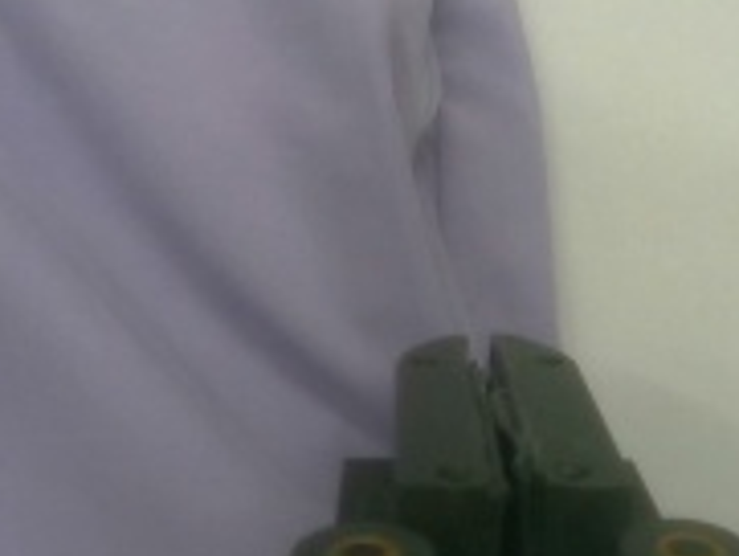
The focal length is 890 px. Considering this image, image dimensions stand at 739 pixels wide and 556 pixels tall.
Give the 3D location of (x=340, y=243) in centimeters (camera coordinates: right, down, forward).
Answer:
(-0.4, -0.5, 13.7)

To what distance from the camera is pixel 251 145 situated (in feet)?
0.498

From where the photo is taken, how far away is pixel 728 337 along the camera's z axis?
0.140 meters

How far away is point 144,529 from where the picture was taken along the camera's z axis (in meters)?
0.107

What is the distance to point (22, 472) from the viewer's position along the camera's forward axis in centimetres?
11.5

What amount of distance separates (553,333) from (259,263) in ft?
0.148

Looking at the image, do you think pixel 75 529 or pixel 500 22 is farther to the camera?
pixel 500 22

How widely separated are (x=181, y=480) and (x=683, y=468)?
7.3 centimetres

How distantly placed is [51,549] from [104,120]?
0.079 metres

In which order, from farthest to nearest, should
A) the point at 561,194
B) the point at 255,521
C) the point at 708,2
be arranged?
the point at 708,2 > the point at 561,194 > the point at 255,521

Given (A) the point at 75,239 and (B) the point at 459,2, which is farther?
(B) the point at 459,2

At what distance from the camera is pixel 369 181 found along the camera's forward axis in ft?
0.469

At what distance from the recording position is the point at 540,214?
0.142 meters

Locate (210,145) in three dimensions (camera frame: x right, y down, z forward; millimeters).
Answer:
(-26, -22, 151)

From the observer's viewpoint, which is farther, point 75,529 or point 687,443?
point 687,443

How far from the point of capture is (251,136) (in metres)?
0.153

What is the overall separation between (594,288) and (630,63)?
0.051 m

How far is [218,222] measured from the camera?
5.52 inches

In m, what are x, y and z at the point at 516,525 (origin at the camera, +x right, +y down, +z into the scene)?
(0.013, 0.022, 0.078)

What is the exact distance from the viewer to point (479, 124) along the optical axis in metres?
0.156

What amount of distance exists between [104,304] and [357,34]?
0.065m

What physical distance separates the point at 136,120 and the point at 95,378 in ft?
0.175

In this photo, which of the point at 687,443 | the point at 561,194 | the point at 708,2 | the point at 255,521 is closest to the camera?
the point at 255,521
